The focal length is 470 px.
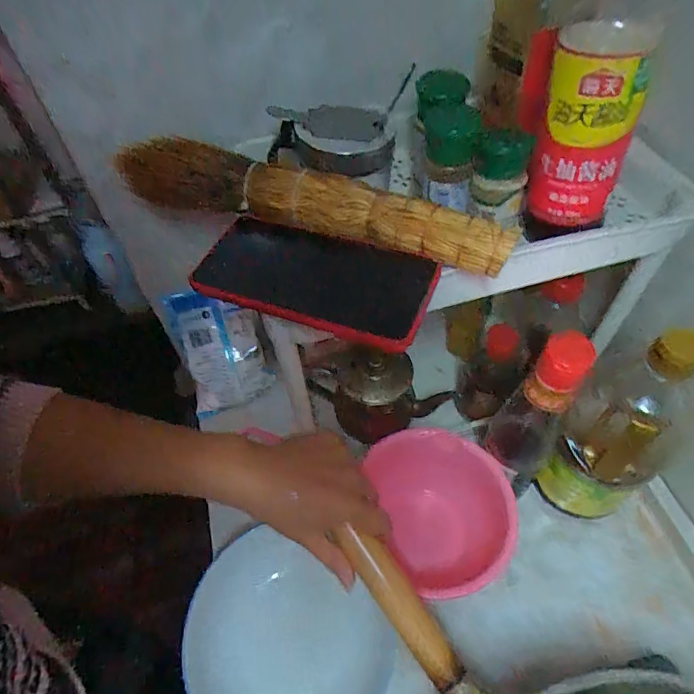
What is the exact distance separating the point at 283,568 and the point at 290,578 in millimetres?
12

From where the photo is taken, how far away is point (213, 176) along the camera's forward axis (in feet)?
1.152

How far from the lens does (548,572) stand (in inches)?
18.90

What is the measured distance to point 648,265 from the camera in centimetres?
41.8

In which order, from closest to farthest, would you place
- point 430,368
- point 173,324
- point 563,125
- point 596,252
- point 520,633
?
1. point 563,125
2. point 596,252
3. point 520,633
4. point 173,324
5. point 430,368

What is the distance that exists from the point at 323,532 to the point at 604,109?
34.4cm

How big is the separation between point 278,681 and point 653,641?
363mm

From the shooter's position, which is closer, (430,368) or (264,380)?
(264,380)

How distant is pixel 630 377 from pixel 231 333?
43.4 cm

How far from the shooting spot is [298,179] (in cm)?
32.9

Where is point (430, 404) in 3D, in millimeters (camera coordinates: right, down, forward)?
(98, 67, 551)

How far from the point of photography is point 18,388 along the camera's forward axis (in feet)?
1.053

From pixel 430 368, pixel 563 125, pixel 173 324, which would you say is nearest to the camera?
pixel 563 125

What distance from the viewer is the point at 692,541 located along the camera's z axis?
487 mm

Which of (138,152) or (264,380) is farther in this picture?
(264,380)

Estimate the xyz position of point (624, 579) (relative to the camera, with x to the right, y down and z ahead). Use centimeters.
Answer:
(28.8, 24.2, 48.9)

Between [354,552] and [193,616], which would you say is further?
[193,616]

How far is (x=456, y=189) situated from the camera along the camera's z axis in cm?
35.8

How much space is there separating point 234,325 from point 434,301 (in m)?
0.317

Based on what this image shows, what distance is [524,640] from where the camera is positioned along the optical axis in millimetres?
469

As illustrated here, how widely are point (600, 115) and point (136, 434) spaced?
38.1 cm

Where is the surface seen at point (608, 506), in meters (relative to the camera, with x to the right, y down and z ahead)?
(0.264, 0.161, 0.475)

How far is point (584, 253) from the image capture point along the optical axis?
0.356m
